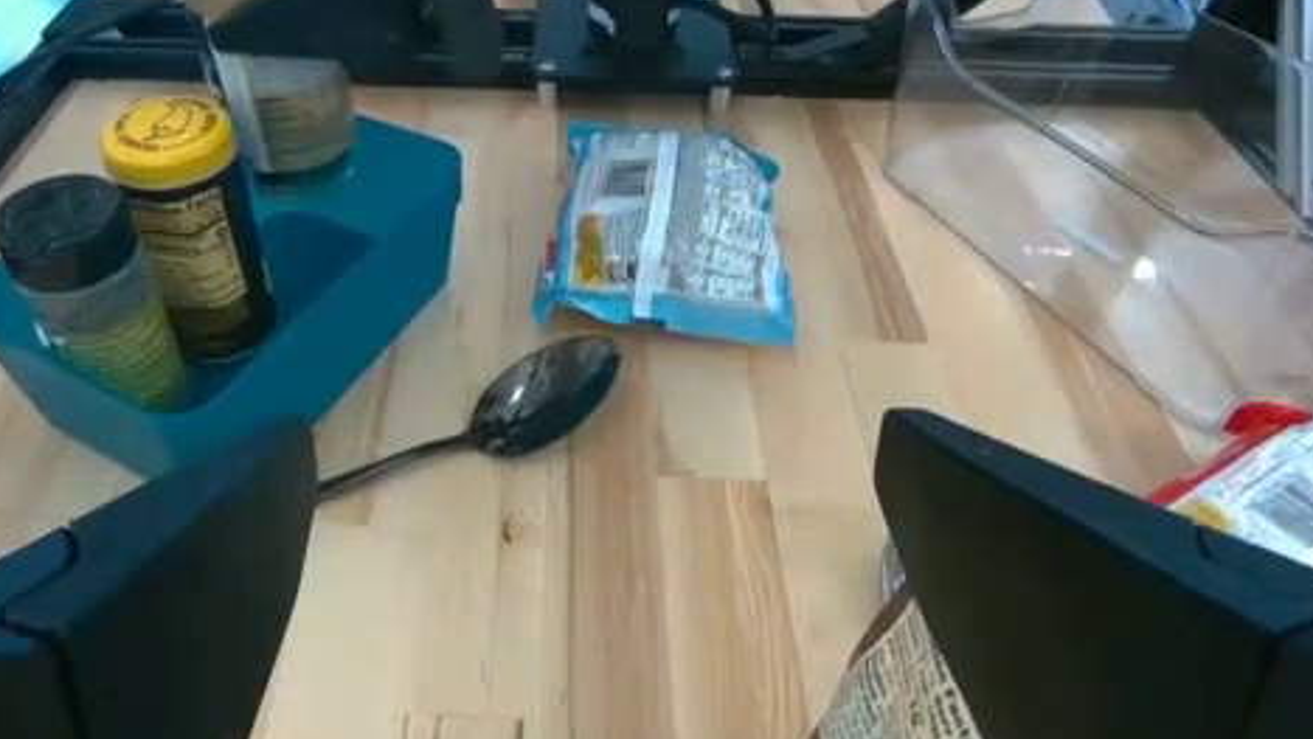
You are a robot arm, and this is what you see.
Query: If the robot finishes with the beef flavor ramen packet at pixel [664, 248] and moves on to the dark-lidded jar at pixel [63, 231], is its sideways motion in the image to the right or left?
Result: Left.
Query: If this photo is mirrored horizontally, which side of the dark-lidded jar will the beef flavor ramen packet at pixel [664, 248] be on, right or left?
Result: Left.
